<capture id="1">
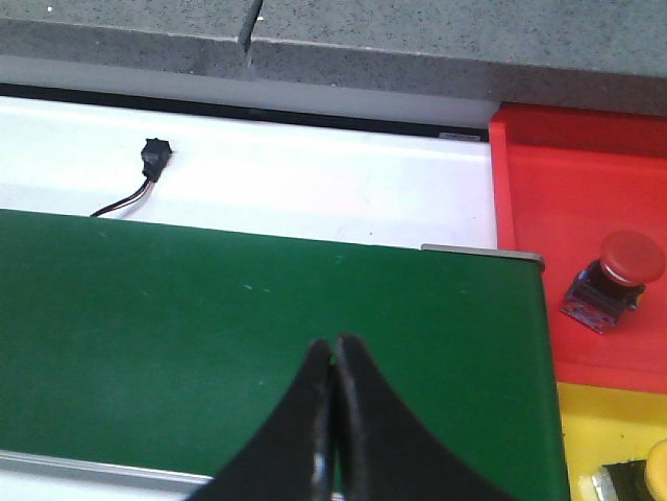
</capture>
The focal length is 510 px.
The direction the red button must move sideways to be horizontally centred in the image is left.
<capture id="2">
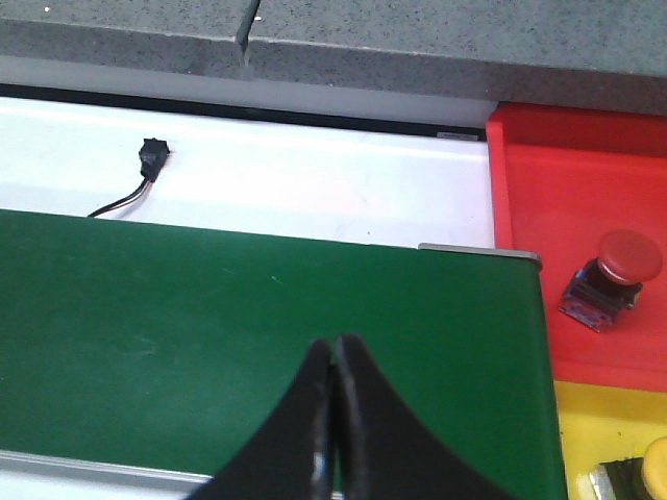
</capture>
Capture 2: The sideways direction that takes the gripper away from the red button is left.
